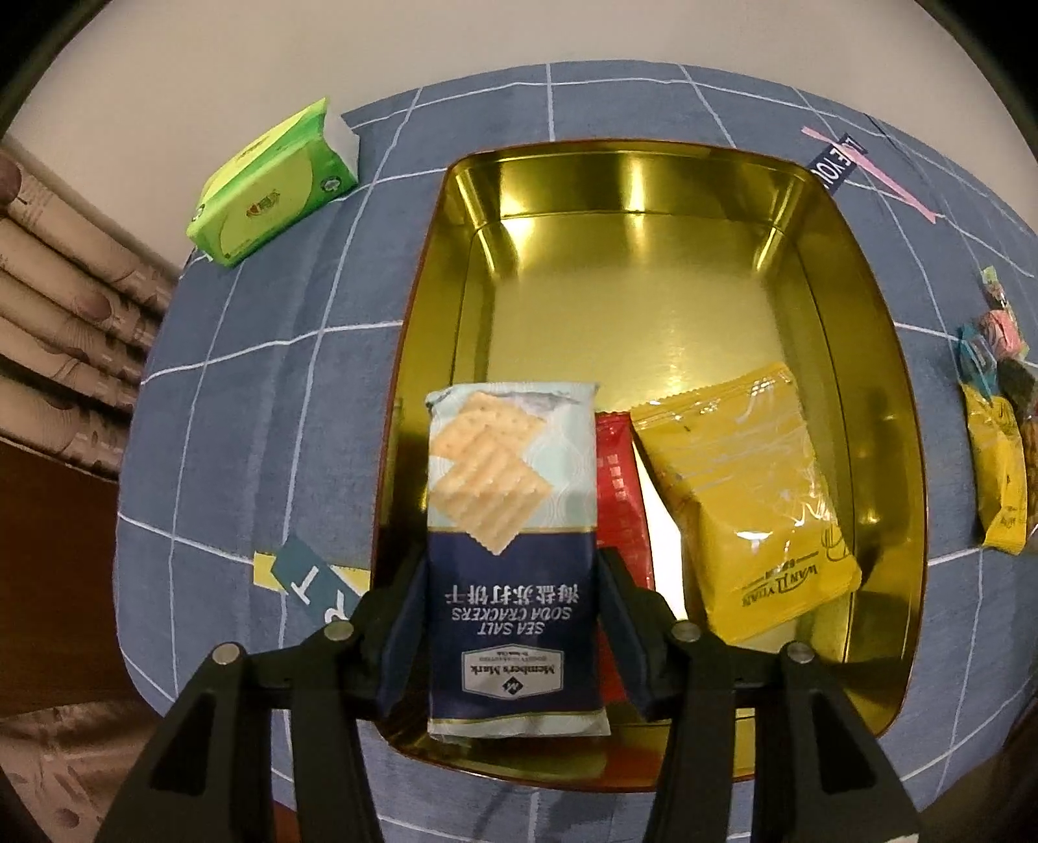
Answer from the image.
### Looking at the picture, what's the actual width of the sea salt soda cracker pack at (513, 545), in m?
0.047 m

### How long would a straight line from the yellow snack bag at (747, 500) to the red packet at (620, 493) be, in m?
0.045 m

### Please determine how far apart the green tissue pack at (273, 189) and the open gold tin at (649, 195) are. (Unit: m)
0.246 m

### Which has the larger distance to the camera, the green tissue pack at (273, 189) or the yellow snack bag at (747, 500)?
the green tissue pack

